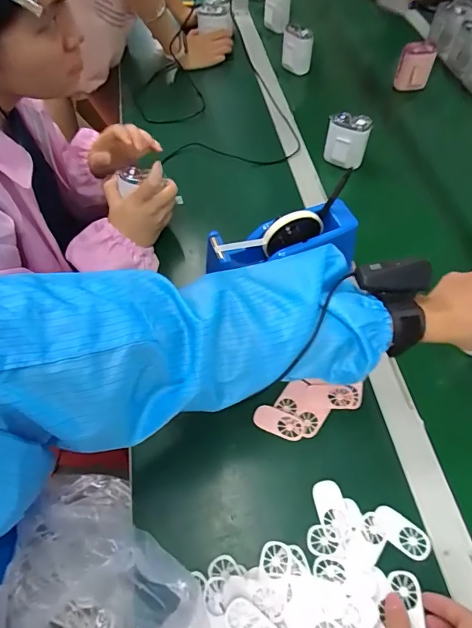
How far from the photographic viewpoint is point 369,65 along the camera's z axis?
129.4 cm

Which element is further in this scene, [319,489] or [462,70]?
[462,70]

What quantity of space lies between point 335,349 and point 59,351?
249 millimetres

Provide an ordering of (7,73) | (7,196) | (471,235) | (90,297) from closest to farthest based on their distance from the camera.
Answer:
(90,297) → (7,73) → (7,196) → (471,235)

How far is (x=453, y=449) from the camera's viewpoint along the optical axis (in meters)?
0.585

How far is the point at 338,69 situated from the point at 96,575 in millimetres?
1426

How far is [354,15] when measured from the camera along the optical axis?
4.274 ft

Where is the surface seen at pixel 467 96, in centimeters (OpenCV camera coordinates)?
(50.4, -47.2, 93.8)

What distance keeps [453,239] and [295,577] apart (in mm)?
815

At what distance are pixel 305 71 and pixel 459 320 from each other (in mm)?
755

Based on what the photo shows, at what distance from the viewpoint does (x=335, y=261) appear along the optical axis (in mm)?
434

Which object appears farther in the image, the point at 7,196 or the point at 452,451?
the point at 452,451

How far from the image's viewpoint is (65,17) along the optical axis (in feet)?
1.529

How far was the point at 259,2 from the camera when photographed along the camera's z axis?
120.0cm

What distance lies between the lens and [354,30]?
4.224ft

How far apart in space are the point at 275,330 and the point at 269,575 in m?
0.229

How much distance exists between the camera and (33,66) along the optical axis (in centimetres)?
44.3

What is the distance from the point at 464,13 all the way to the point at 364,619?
3.935ft

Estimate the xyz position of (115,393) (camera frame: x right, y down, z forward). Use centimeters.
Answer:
(-8.7, 5.7, 31.1)

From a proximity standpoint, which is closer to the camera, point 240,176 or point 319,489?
point 319,489

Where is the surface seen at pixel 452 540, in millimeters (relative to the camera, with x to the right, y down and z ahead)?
(219, 229, 437)

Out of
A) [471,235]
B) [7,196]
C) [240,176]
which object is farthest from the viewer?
[471,235]

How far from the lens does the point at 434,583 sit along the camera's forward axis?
0.410 m
